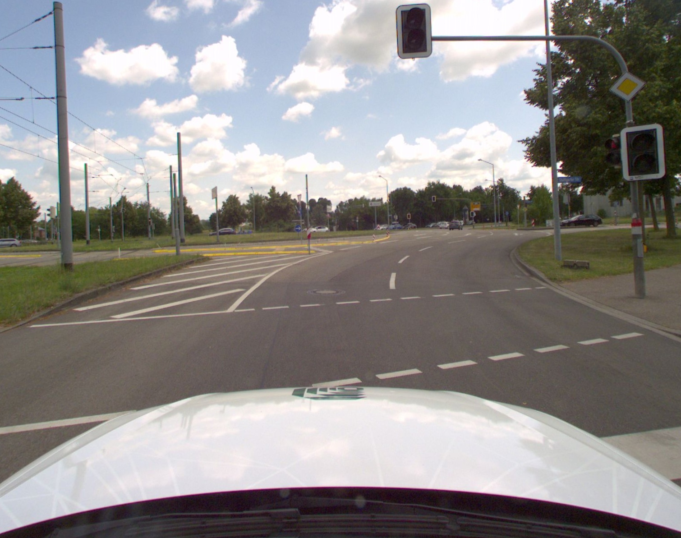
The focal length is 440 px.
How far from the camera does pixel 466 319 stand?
696 centimetres

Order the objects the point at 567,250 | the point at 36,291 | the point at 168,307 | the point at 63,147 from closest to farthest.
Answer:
the point at 168,307, the point at 36,291, the point at 63,147, the point at 567,250

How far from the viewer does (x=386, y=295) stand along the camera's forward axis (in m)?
9.23

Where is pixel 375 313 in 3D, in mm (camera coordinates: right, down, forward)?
(561, 700, 7469)

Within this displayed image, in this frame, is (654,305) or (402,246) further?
(402,246)

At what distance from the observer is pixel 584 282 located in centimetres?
1055

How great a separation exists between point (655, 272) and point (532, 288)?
409cm

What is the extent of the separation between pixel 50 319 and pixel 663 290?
1140cm

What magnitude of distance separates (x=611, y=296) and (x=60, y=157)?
15.2m

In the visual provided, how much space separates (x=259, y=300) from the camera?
8682 mm

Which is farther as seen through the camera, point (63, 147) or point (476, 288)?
point (63, 147)

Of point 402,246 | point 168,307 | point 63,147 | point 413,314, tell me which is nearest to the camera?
point 413,314

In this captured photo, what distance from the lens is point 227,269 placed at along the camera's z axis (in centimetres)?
1427

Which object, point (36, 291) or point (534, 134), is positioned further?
point (534, 134)

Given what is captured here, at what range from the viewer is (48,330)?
645cm

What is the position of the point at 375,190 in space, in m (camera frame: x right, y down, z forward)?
(3.54, -8.16, 44.89)

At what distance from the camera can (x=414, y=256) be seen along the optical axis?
1863cm

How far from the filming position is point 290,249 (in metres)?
24.0

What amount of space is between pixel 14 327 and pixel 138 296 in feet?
8.76

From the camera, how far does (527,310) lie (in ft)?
25.2

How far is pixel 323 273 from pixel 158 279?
461 cm

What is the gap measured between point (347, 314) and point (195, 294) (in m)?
3.78

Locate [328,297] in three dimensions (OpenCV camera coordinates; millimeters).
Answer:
(-274, 533, 8925)
